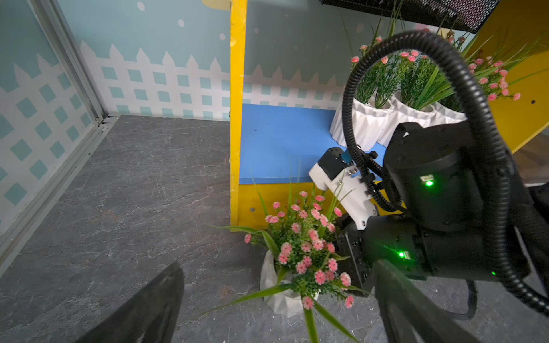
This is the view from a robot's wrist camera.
Query: Could you estimate how far the white ribbed pot at (x=370, y=117) is from the fingertips of the gripper?
A) 18.1 cm
B) 6.8 cm
C) 29.7 cm
D) 11.1 cm
Result: C
